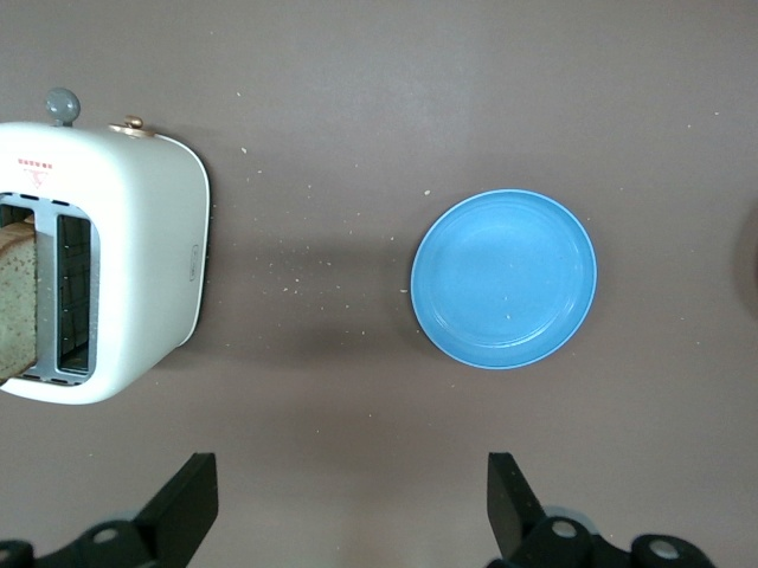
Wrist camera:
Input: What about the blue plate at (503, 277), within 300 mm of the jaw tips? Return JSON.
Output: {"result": false}
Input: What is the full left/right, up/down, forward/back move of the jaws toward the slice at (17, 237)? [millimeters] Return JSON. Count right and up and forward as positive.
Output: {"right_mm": -252, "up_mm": 85, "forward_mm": 169}
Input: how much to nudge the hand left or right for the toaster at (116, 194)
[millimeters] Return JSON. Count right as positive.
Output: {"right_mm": -183}
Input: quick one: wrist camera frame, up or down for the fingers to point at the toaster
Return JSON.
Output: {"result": "up"}
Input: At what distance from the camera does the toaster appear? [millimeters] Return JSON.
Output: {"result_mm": 331}
